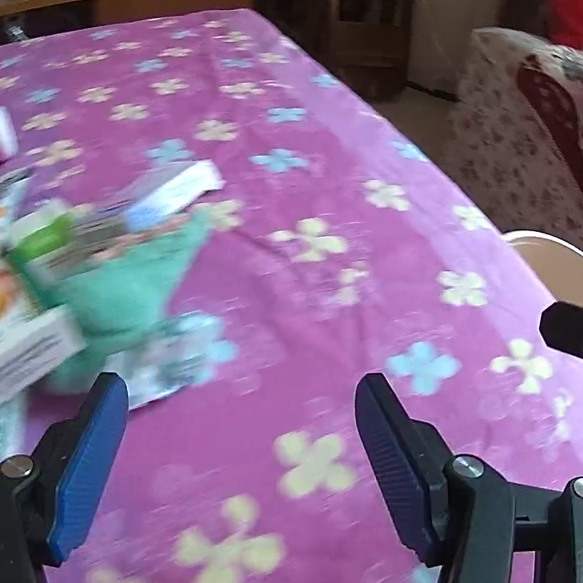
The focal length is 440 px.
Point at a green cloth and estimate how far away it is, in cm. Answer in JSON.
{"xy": [118, 302], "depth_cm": 20.0}
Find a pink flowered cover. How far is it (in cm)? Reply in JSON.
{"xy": [245, 566], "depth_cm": 16.4}
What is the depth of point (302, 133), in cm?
41.0
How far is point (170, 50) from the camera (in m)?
0.554
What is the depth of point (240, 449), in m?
0.203
